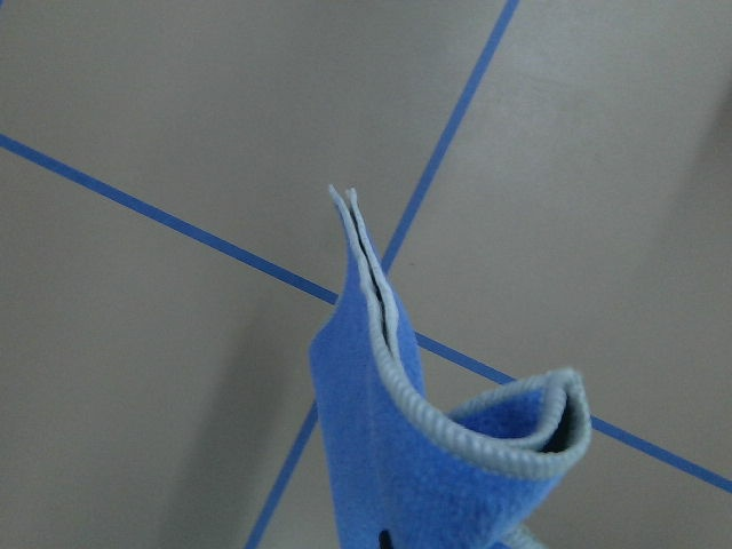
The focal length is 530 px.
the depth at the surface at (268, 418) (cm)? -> 45.6 cm
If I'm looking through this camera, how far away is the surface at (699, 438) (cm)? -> 46.9 cm
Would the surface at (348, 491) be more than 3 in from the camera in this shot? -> Yes
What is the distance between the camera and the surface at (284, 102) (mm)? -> 458 mm
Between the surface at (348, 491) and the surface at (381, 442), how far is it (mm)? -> 55 mm
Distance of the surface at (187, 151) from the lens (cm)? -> 45.5 cm
